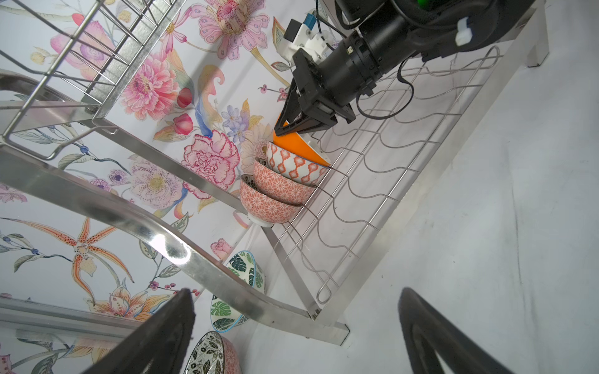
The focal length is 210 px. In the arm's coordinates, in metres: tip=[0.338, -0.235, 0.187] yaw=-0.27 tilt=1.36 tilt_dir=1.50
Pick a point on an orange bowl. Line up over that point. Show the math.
Orange bowl: pixel (301, 145)
Where the gripper would land: (433, 357)
Offset right in the picture: about -0.042 m
Offset up in the picture: about 0.221 m
Picture right, in the arm's axes = (cos(yaw), sin(yaw)) = (cos(-0.27), sin(-0.27)) = (0.964, -0.267)
Picture up, in the arm's axes = (-sin(yaw), cos(yaw)) = (0.267, 0.964)
Move = offset right * picture right + offset up * picture up = -0.042 * (0.964, -0.267) + 0.221 * (0.267, 0.964) = (0.019, 0.224) m
New position = tip + move = (0.338, -0.235) + (0.019, 0.224) = (0.357, -0.011) m
Distance to move = sqrt(0.019^2 + 0.224^2) = 0.225 m
Lined up before moving (within 0.02 m)? 0.225 >= 0.02, so no
